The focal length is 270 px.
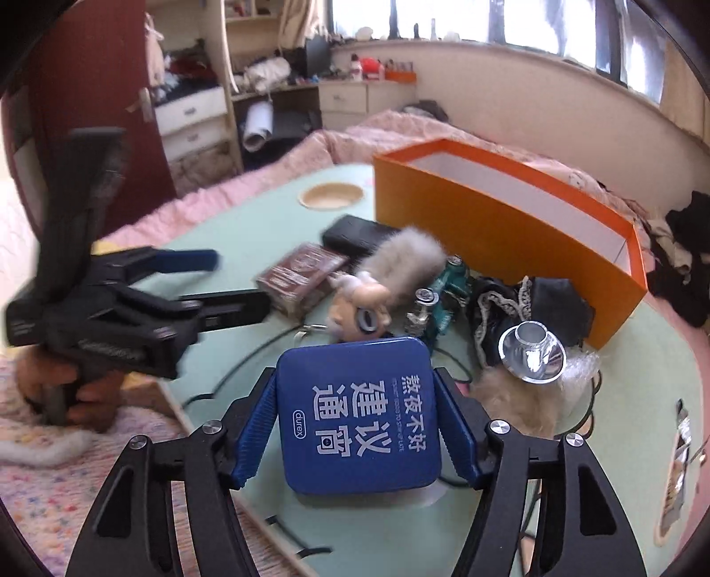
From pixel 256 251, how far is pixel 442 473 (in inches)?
8.86

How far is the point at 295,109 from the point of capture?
1545 millimetres

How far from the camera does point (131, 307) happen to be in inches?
4.00

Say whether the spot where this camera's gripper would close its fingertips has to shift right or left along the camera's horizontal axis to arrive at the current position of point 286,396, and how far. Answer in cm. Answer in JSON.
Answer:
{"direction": "left", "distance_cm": 2.9}

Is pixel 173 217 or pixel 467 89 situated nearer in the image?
pixel 173 217

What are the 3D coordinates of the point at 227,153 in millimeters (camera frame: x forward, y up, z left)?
(1548, 1026, 888)

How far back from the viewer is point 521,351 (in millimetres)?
107

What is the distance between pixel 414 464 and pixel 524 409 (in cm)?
5.7

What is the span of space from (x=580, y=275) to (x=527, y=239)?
0.04m

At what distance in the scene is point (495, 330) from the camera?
134 millimetres

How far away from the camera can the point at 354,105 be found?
1145 mm

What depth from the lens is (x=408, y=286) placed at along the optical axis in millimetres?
156

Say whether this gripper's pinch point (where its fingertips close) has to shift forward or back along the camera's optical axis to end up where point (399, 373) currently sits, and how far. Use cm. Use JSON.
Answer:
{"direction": "back", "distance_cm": 2.3}

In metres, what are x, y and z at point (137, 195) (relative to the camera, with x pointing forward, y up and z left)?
(1.030, 0.564, 1.167)

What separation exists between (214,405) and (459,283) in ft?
0.54

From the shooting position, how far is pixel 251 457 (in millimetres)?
72

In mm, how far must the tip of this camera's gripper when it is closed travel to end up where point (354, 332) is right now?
23

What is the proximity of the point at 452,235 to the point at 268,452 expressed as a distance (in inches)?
7.62

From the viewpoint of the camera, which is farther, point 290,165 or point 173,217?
point 173,217

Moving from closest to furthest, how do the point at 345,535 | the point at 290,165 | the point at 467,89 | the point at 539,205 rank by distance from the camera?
the point at 345,535 → the point at 539,205 → the point at 290,165 → the point at 467,89

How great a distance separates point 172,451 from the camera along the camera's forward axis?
62 millimetres

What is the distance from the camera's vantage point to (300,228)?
0.26m

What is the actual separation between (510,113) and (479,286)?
4.566ft

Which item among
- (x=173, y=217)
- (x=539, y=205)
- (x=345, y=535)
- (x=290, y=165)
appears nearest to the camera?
(x=345, y=535)

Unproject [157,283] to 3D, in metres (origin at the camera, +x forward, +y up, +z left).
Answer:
(0.209, 0.017, 0.187)

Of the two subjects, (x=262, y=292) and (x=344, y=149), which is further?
(x=344, y=149)

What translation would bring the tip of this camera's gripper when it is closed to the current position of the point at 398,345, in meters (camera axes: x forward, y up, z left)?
(-0.018, 0.018, -0.017)
